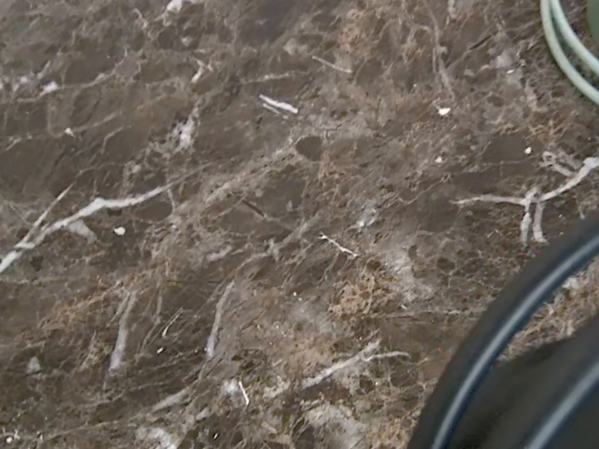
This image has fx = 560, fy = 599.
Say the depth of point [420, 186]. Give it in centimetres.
Maybe 32.7 cm.
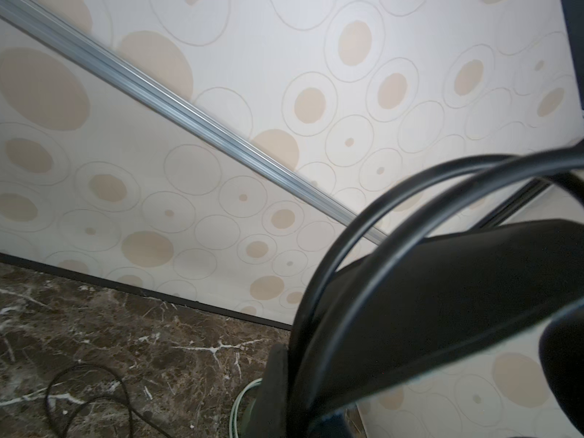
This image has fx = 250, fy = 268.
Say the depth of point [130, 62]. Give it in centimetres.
Maybe 35.8 cm.
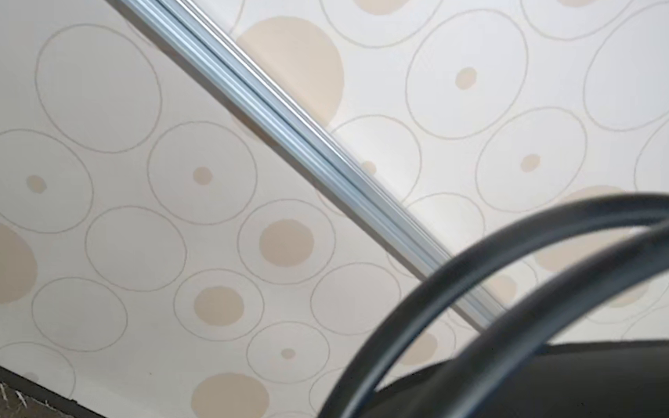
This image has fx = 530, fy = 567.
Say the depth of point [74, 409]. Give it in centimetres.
Maybe 58.7 cm.
